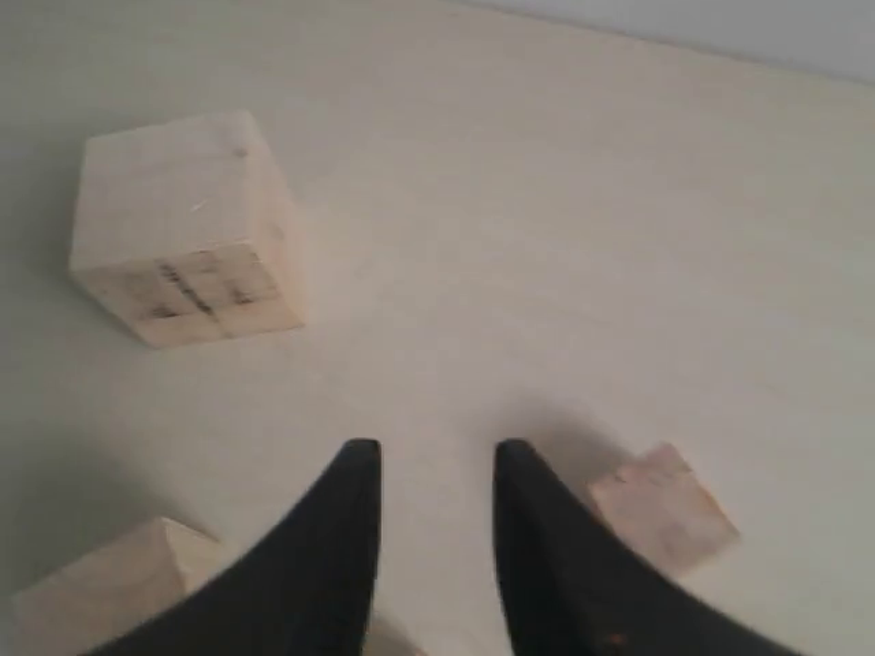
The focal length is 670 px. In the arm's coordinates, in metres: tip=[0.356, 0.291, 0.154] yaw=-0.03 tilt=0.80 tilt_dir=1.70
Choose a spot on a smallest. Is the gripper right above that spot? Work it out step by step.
Smallest: pixel (663, 509)
Going straight down, the gripper lands at: (493, 559)
Error right in the picture ≈ 0.065 m
Error up in the picture ≈ 0.015 m
Picture right, in the arm's axes = (cos(yaw), sin(yaw)) = (cos(-0.03), sin(-0.03)) = (1.000, -0.030)
Picture up, in the arm's axes = (-sin(yaw), cos(yaw)) = (0.030, 1.000)
Move = error right * picture right + error up * picture up = 0.065 * (1.000, -0.030) + 0.015 * (0.030, 1.000) = (0.065, 0.013) m
New position = tip + move = (0.356, 0.291) + (0.065, 0.013) = (0.421, 0.304) m
Length of the move = sqrt(0.065^2 + 0.013^2) = 0.066 m
Lined up (within 0.02 m)? 0.066 >= 0.02, so no
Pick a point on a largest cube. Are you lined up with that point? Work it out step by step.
Largest cube: pixel (186, 226)
Going straight down, the gripper lands at: (493, 559)
Error right in the picture ≈ -0.123 m
Error up in the picture ≈ 0.128 m
Picture right, in the arm's axes = (cos(yaw), sin(yaw)) = (cos(-0.03), sin(-0.03)) = (1.000, -0.030)
Picture up, in the arm's axes = (-sin(yaw), cos(yaw)) = (0.030, 1.000)
Move = error right * picture right + error up * picture up = -0.123 * (1.000, -0.030) + 0.128 * (0.030, 1.000) = (-0.119, 0.132) m
New position = tip + move = (0.356, 0.291) + (-0.119, 0.132) = (0.237, 0.423) m
Length of the move = sqrt((-0.119)^2 + 0.132^2) = 0.178 m
Lined up (within 0.02 m)? 0.178 >= 0.02, so no
